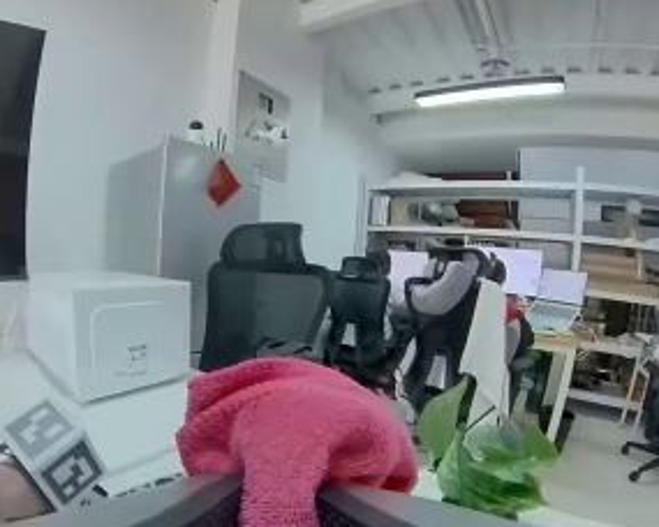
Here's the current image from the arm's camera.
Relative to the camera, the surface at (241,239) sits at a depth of 1.3 m.
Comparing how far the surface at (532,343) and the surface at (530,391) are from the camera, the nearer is the surface at (532,343).
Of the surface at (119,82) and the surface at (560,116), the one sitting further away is the surface at (560,116).
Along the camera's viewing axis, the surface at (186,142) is 1.2 m out.
